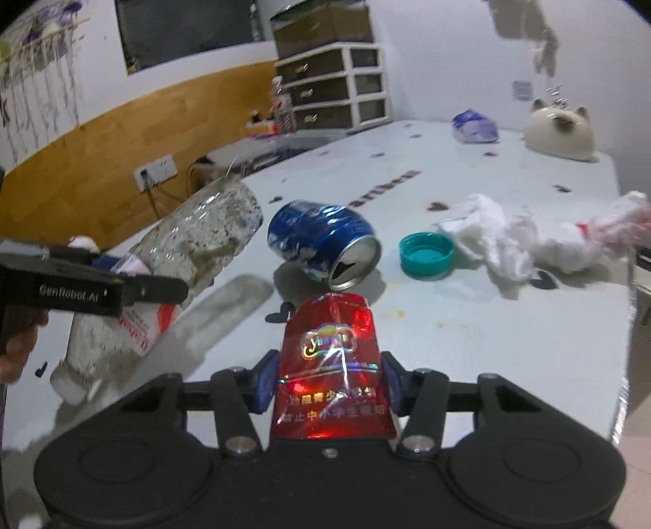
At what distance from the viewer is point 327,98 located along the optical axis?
2.715 ft

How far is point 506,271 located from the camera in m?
0.213

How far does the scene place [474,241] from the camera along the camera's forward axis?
0.784 ft

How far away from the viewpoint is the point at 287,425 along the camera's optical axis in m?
0.103

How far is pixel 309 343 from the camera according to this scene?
0.425 ft

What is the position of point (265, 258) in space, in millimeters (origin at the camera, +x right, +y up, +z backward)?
(-74, 27, -326)

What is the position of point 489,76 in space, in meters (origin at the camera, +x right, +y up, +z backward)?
(0.442, 0.580, -0.621)

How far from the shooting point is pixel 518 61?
528 millimetres

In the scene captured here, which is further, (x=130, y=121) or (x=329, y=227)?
(x=130, y=121)

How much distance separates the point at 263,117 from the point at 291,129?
0.953 feet

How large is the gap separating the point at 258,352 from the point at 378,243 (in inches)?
4.90

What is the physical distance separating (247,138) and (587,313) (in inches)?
47.56

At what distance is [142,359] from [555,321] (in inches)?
13.49

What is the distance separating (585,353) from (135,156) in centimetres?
126.6

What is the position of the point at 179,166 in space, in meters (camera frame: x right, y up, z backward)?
(-0.592, 0.450, -1.006)

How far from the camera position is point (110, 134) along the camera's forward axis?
0.773m

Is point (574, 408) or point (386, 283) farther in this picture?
point (386, 283)

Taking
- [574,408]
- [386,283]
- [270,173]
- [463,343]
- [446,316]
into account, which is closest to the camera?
[574,408]

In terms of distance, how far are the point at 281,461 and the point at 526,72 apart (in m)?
0.929

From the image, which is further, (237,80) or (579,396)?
(237,80)

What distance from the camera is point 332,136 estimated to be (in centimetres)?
82.8

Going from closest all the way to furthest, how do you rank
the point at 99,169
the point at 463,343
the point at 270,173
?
the point at 463,343 → the point at 270,173 → the point at 99,169

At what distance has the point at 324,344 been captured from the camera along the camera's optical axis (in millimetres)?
127
